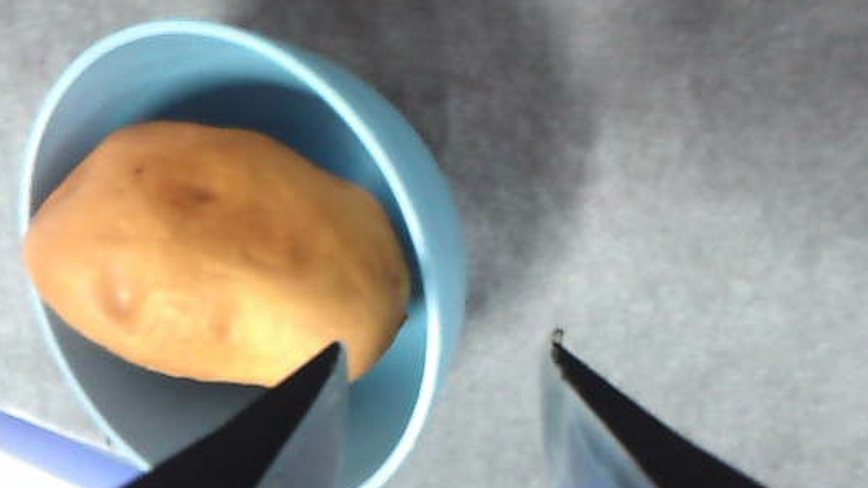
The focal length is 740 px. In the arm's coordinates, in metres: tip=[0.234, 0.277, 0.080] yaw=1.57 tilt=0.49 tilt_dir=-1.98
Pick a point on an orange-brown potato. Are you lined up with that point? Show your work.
Orange-brown potato: pixel (199, 250)
Going straight down, the gripper lands at: (566, 270)
Error right in the picture: about -0.064 m
Error up in the picture: about 0.012 m
Picture right, in the arm's axes = (cos(yaw), sin(yaw)) = (cos(1.57), sin(1.57)) = (0.001, 1.000)
Picture up, in the arm's axes = (-sin(yaw), cos(yaw)) = (-1.000, 0.001)
Move = error right * picture right + error up * picture up = -0.064 * (0.001, 1.000) + 0.012 * (-1.000, 0.001) = (-0.012, -0.064) m
New position = tip + move = (0.234, 0.277) + (-0.012, -0.064) = (0.222, 0.213) m
Distance to move = sqrt((-0.012)^2 + (-0.064)^2) = 0.065 m
Lined up (within 0.02 m)? 0.065 >= 0.02, so no
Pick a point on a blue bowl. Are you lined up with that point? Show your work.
Blue bowl: pixel (178, 69)
Going straight down, the gripper lands at: (566, 270)
Error right in the picture: about -0.091 m
Error up in the picture: about 0.051 m
Picture right, in the arm's axes = (cos(yaw), sin(yaw)) = (cos(1.57), sin(1.57)) = (0.001, 1.000)
Picture up, in the arm's axes = (-sin(yaw), cos(yaw)) = (-1.000, 0.001)
Move = error right * picture right + error up * picture up = -0.091 * (0.001, 1.000) + 0.051 * (-1.000, 0.001) = (-0.051, -0.091) m
New position = tip + move = (0.234, 0.277) + (-0.051, -0.091) = (0.183, 0.186) m
Distance to move = sqrt((-0.051)^2 + (-0.091)^2) = 0.104 m
Lined up (within 0.02 m)? 0.104 >= 0.02, so no
